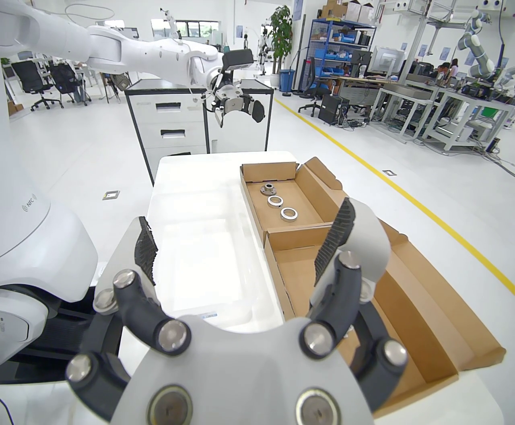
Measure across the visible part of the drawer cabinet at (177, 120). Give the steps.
Actual size ≈ 36.5 cm
Opposite edges: (137, 134), (202, 113)
Size in pixels = √((202 - 137)² + (134 - 113)²) = 68 px
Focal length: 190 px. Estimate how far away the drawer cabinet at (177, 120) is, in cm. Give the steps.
Distance from the camera = focal length × actual size / size in pixels = 190 × 36.5 / 68 = 102.0 cm
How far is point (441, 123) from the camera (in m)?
3.02
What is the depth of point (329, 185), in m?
0.82
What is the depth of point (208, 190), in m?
0.66
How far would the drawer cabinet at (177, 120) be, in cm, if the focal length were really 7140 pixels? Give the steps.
Distance from the camera = focal length × actual size / size in pixels = 7140 × 36.5 / 68 = 3832.5 cm
